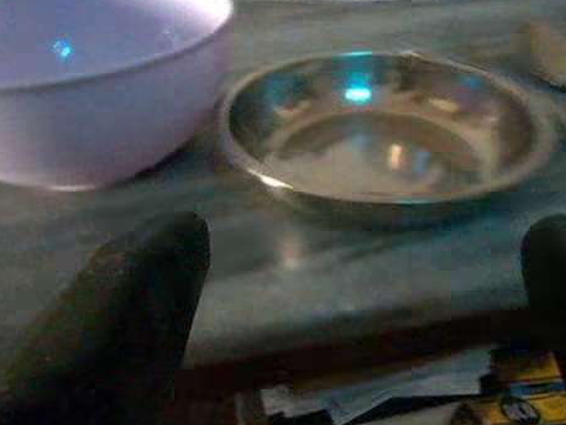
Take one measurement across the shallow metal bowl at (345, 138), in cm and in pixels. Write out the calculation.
Actual size ~ 13.4 cm
Edges: (222, 135), (552, 144)
Size in pixels = sqrt((552 - 222)**2 + (144 - 135)**2) = 330 px
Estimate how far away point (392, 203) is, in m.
0.17
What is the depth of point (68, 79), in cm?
15.7
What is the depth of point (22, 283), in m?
0.18
